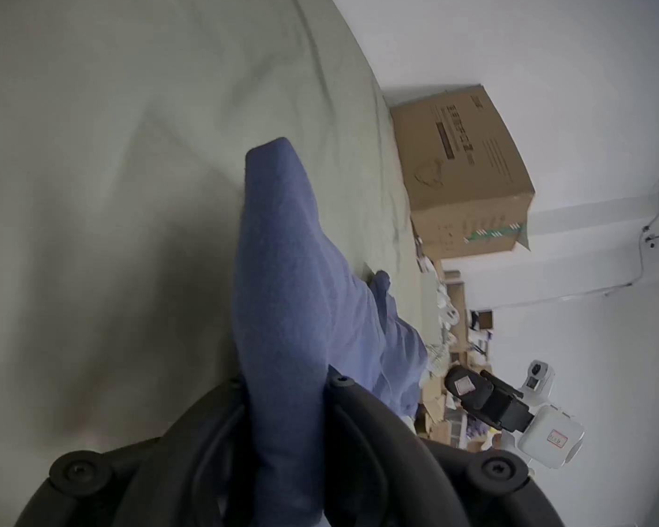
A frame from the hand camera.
Prompt: how far away is the spot at pixel (214, 155) from the camera in this shot
I need it in millimetres.
Response: 125

Prompt: please estimate depth for the spot at pixel (425, 324)
I need it in millimetres.
Response: 955

Prompt: depth of the spot at pixel (235, 28)
I need it in millimetres.
Response: 148

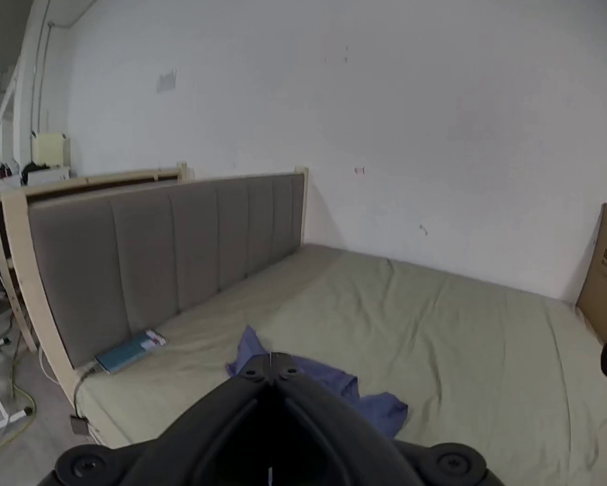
Prompt: how far away is the spot at pixel (291, 173) from the camera in this shot
I need it in millimetres.
Response: 1131

Prompt: please estimate depth for the spot at pixel (59, 116)
I need it in millimetres.
Response: 2340

Prompt: depth of the spot at pixel (262, 100)
I need it in millimetres.
Response: 1278

